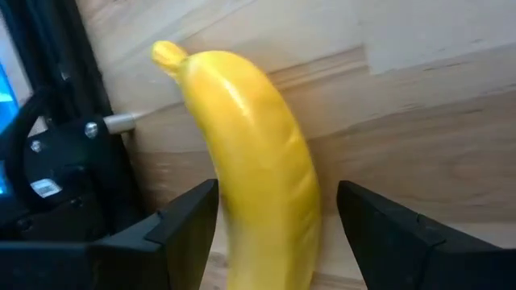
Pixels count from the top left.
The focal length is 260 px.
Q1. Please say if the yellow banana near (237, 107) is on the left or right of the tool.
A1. From what I can see, left.

